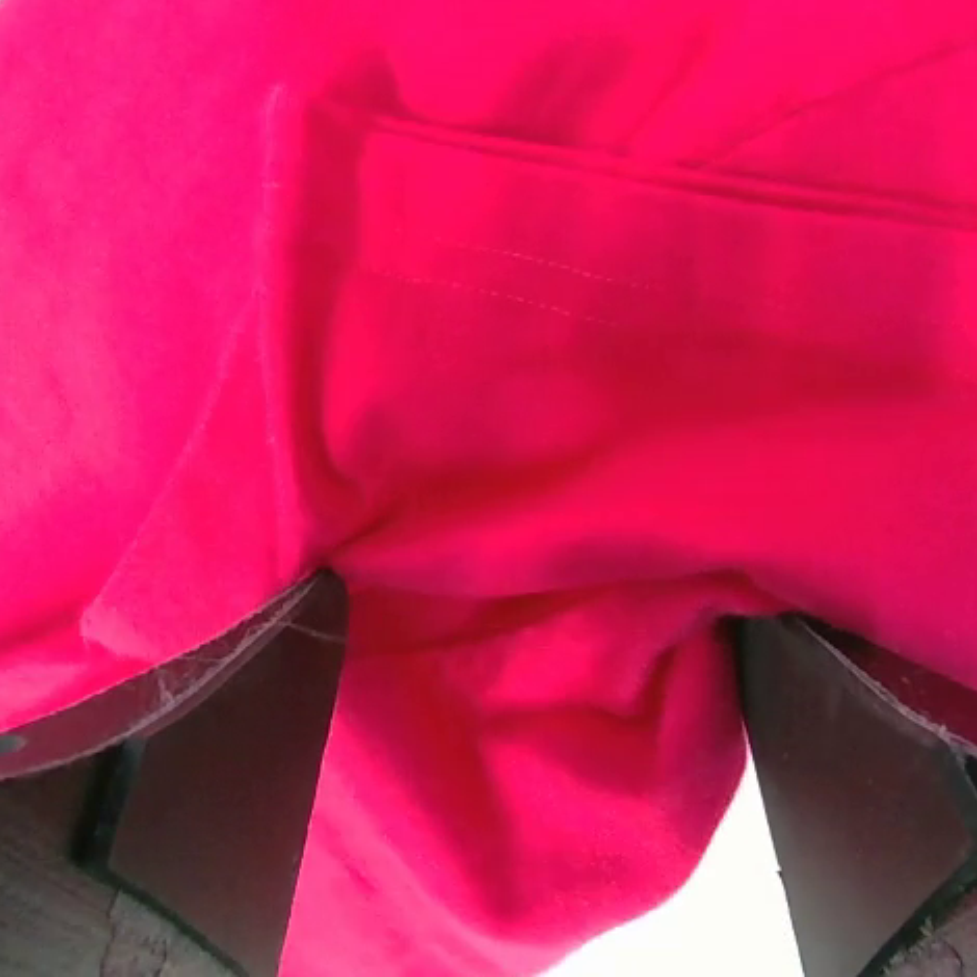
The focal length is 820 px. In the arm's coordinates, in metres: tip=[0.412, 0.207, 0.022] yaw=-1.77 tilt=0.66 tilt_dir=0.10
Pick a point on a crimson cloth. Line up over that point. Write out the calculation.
Crimson cloth: pixel (597, 317)
Going straight down, the gripper lands at: (534, 593)
Offset right in the image ≈ 0.012 m
Offset up in the image ≈ 0.050 m
Image right, in the arm's axes = (cos(yaw), sin(yaw)) = (cos(-1.77), sin(-1.77)) = (-0.198, -0.980)
Image up, in the arm's axes = (-sin(yaw), cos(yaw)) = (0.980, -0.198)
Move = offset right * image right + offset up * image up = 0.012 * (-0.198, -0.980) + 0.050 * (0.980, -0.198) = (0.047, -0.022) m
New position = tip + move = (0.412, 0.207) + (0.047, -0.022) = (0.459, 0.185) m
Length of the move = sqrt(0.047^2 + (-0.022)^2) = 0.052 m
Lined up to begin with (within 0.02 m)? 0.052 >= 0.02, so no
